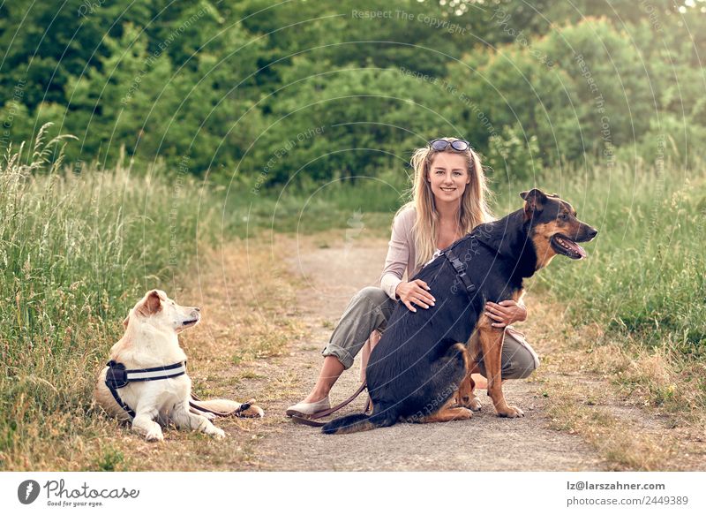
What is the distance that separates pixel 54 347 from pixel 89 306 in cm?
42

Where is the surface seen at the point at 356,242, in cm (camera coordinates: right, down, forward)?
(7, -27, 1505)

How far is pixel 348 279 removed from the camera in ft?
36.4

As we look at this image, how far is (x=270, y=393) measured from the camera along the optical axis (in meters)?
5.86

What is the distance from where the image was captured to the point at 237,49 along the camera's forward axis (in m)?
18.8

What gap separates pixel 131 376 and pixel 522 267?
238 centimetres

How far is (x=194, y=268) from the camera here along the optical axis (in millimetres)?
10438

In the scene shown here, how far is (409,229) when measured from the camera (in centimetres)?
543

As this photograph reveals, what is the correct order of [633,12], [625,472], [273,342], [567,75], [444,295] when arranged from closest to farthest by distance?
[625,472], [444,295], [273,342], [567,75], [633,12]

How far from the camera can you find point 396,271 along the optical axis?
5.41 m

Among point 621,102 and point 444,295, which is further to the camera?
point 621,102

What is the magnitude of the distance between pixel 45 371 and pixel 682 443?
3701 mm

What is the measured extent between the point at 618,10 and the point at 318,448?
26.0 metres

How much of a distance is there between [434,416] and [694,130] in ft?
52.4

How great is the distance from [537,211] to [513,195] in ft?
28.3

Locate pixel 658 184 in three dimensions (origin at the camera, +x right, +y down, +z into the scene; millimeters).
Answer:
(3534, -846, 9594)

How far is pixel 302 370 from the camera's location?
661 cm

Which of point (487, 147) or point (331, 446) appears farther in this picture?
point (487, 147)

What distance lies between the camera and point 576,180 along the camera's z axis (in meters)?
12.4

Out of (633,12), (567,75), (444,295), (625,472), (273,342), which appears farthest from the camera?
(633,12)

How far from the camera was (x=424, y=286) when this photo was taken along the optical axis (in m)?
4.94

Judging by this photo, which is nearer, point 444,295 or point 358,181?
point 444,295

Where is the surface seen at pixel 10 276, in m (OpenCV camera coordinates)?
(-2.28, 0.13, 5.53)
